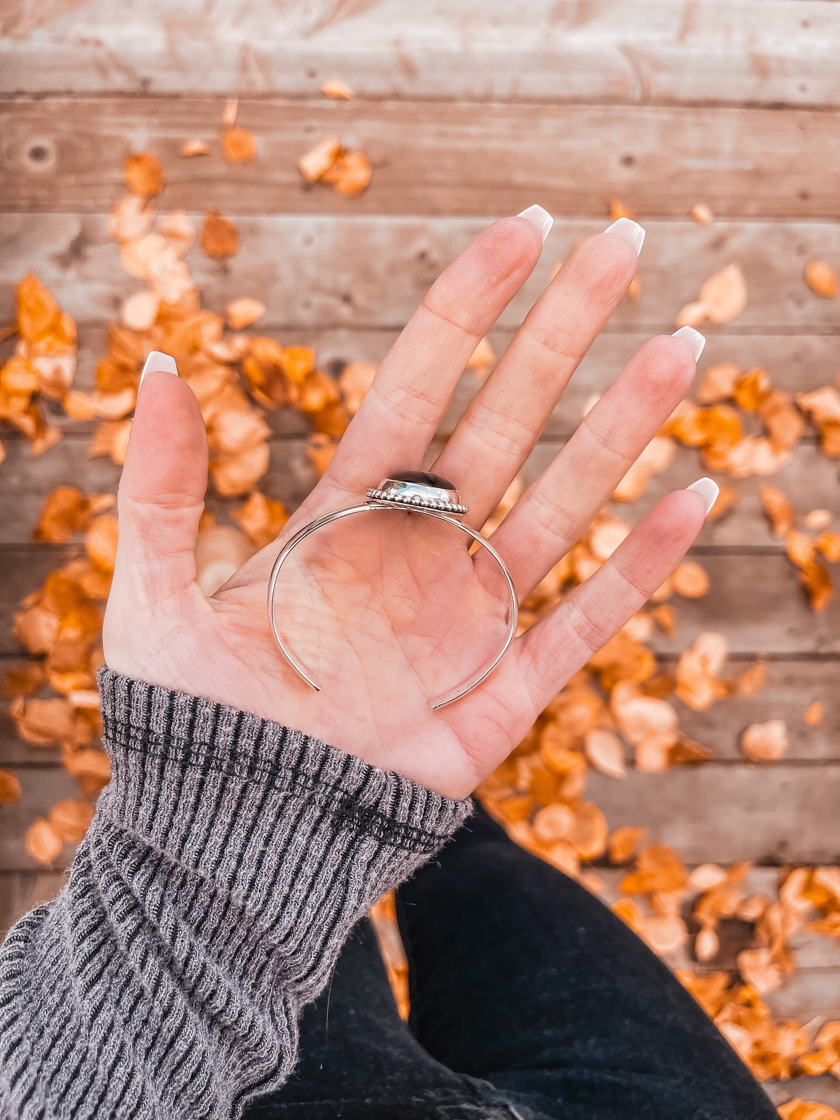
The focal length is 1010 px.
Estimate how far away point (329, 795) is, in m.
0.26
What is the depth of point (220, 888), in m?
0.26
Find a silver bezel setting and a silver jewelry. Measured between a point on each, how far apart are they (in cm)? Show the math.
Silver bezel setting: at (418, 500), depth ≈ 25.9 cm
Silver jewelry: at (406, 502), depth ≈ 25.8 cm
Difference across the image ≈ 0.3 cm
Depth difference = 25.9 − 25.8 = 0.1 cm
Distance = √(difference across the image² + depth difference²) = √(0.3² + 0.1²) = 0.3 cm
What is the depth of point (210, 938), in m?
0.26
